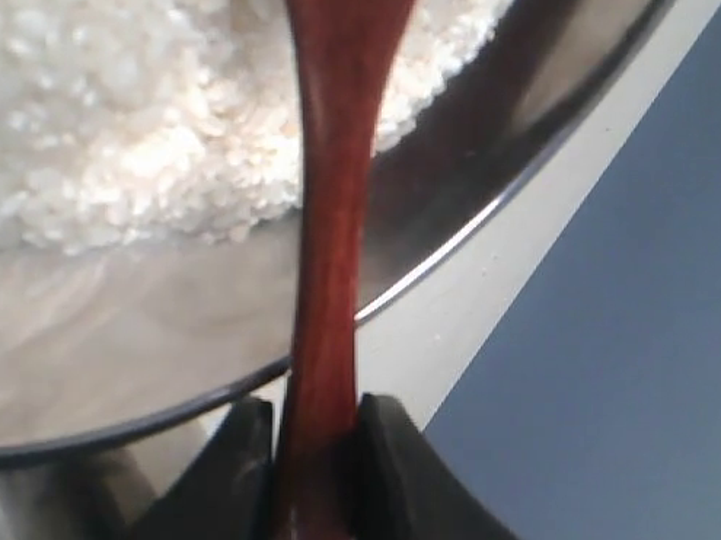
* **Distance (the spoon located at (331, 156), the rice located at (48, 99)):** 0.034 m
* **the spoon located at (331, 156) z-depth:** 0.092 m
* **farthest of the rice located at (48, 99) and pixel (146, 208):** pixel (146, 208)
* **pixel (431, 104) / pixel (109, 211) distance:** 0.059 m
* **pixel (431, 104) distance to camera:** 0.127 m
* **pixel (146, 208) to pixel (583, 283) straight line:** 0.360 m
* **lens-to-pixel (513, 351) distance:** 0.467 m
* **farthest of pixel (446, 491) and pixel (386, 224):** pixel (386, 224)
